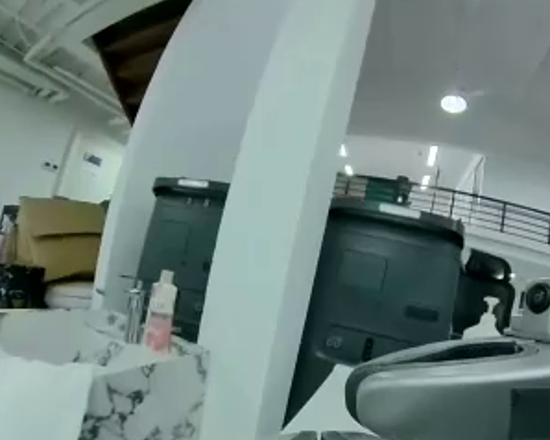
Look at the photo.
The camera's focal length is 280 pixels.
1. Say which is nearer to the lens: the surface at (263, 378) or the surface at (434, 324).
the surface at (263, 378)
2. Camera-to-surface at (525, 254) range in centimetres?
464 centimeters
3. Estimate depth: the surface at (401, 100). Use centimetres.
554 centimeters
4. From the camera's point of view, which is nearer: the surface at (211, 352) or the surface at (425, 241)?
the surface at (211, 352)
5. distance from camera to the surface at (264, 291) in centimetres?
64 centimeters
